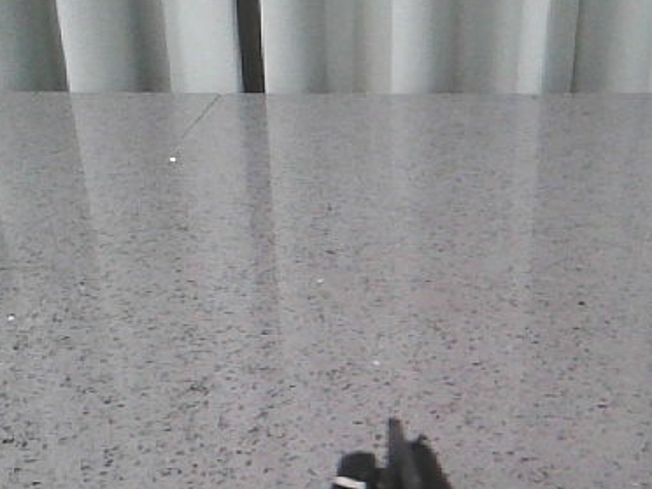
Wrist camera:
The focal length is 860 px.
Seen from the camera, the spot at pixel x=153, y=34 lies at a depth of 31.2 inches.
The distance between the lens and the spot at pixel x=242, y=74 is 31.0 inches.
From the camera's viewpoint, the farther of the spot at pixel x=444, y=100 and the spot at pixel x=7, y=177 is the spot at pixel x=444, y=100.
